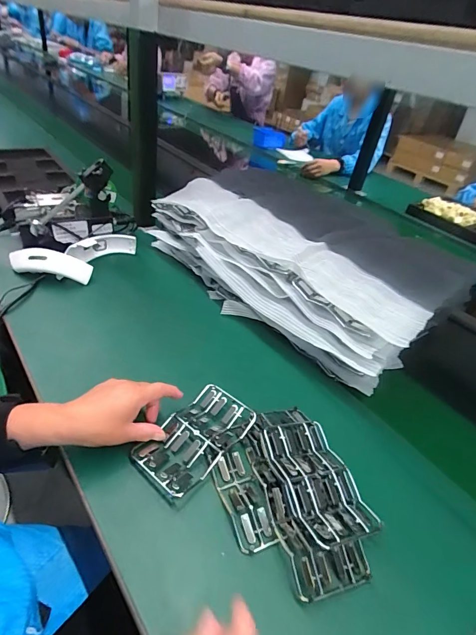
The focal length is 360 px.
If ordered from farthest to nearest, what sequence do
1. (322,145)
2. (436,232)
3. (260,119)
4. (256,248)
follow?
(260,119) > (322,145) > (436,232) > (256,248)

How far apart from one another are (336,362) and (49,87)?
2.580 meters

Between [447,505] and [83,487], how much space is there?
45.9cm

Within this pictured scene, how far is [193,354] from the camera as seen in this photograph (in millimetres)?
669

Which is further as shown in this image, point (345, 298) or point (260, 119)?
point (260, 119)

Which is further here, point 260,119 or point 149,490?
point 260,119

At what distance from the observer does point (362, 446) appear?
1.797ft

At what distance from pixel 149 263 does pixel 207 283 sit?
0.146 m

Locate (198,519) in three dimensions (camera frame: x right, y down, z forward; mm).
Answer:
(-44, 229, 412)

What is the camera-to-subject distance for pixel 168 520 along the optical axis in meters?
0.407

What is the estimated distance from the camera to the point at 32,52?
2187 mm

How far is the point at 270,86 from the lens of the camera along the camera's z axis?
66.11 inches

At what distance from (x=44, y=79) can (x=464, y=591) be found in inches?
114.57

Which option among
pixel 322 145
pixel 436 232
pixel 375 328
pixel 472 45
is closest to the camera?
pixel 472 45

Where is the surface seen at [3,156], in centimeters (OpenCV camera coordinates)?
(-62.5, -43.1, 97.0)

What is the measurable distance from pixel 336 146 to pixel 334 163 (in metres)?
0.357

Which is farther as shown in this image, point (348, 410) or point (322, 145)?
point (322, 145)

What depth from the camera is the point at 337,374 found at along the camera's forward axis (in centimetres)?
60.6

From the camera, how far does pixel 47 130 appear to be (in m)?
1.254

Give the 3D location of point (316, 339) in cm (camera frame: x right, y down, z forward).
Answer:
(12.4, 3.5, 57.8)

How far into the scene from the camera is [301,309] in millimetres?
598

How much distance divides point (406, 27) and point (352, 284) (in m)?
0.321

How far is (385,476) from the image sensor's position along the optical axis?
1.694 feet
